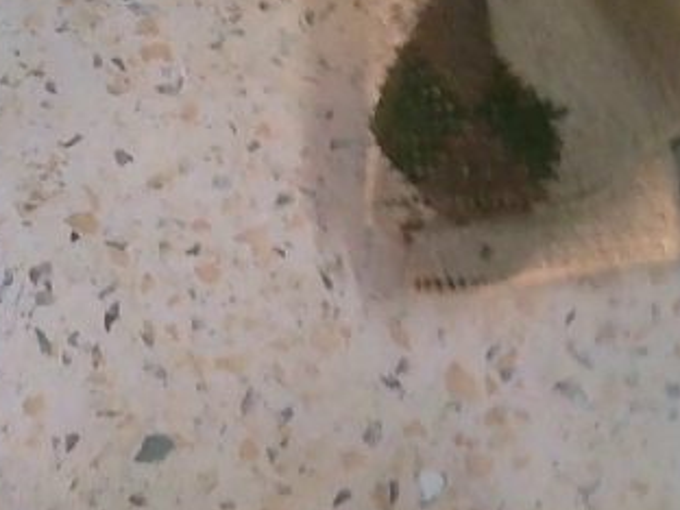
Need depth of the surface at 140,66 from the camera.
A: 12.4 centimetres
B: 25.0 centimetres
A
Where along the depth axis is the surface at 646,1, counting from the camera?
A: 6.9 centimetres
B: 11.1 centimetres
B
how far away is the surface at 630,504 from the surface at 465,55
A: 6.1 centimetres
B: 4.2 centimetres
A
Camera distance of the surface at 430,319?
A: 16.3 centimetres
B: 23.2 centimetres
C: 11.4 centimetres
C
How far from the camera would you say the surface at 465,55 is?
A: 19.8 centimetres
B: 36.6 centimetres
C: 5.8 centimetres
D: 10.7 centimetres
D
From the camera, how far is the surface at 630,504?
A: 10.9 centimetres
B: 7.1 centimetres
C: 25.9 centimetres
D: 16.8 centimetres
A
